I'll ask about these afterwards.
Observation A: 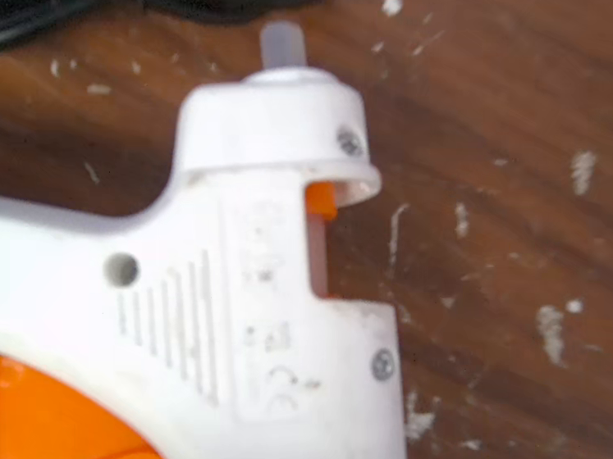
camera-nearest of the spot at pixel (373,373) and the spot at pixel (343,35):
The spot at pixel (373,373)
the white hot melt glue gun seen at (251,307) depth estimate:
7.3 centimeters
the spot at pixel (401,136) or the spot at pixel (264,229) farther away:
The spot at pixel (401,136)
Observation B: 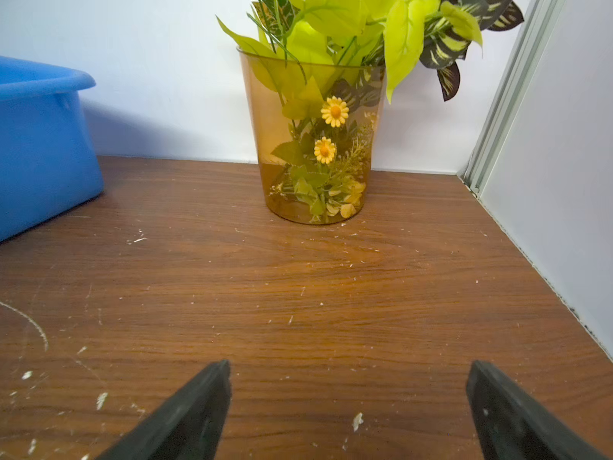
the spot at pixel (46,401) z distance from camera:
19.2 centimeters
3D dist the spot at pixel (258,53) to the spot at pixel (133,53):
27.7 centimeters
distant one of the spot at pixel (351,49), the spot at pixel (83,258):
The spot at pixel (83,258)
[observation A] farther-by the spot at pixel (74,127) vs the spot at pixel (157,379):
5.8 centimeters
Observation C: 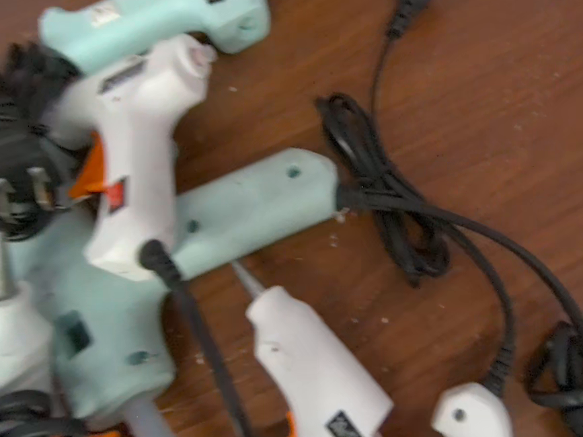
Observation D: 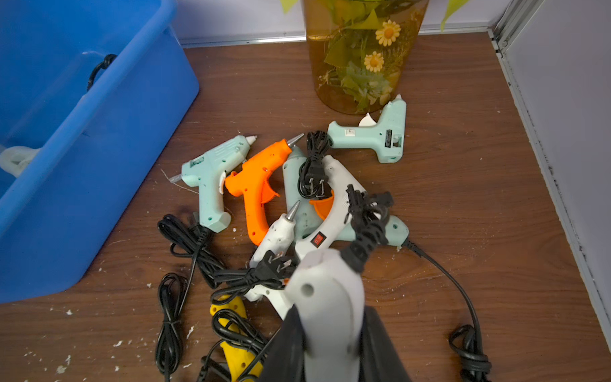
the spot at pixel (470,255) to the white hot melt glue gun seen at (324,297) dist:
29.9 centimeters
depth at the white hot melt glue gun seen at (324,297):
7.9 centimeters
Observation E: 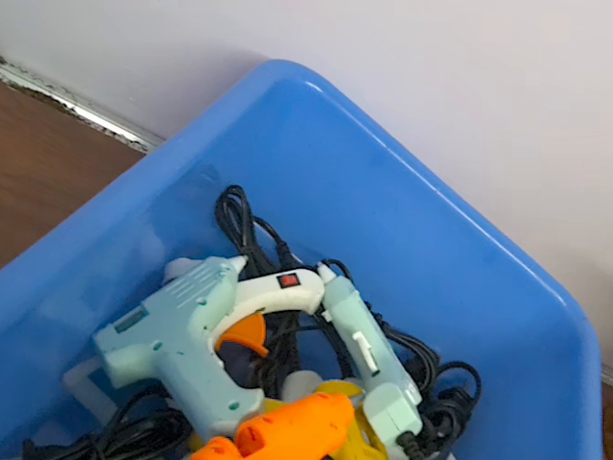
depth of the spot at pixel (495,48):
45.6 centimeters
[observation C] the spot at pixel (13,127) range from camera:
22.9 centimeters
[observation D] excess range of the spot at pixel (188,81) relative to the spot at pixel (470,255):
9.3 centimeters
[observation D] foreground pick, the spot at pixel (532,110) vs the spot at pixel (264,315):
The spot at pixel (264,315)
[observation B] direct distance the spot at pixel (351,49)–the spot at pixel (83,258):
32.6 centimeters
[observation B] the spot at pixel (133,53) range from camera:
40.5 centimeters
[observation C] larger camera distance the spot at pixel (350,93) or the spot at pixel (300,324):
The spot at pixel (350,93)
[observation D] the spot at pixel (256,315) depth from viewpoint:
28.4 centimeters
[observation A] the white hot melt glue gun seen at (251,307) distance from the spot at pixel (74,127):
8.0 centimeters
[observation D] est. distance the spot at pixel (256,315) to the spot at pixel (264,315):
1.1 centimeters
